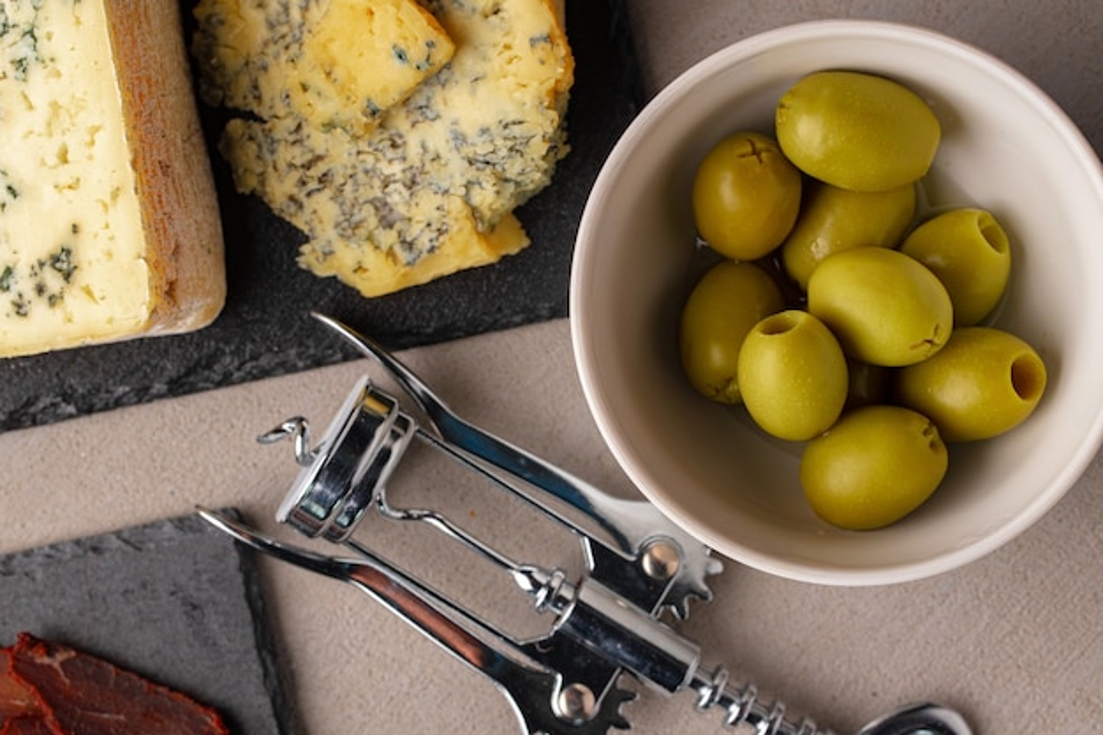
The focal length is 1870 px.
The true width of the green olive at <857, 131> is 19 millimetres.
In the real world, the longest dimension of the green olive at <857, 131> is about 27 millimetres.
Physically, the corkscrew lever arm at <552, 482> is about 92 millimetres in length.
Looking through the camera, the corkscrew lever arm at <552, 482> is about 357 millimetres away.
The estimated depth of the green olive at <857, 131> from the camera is 303 millimetres.
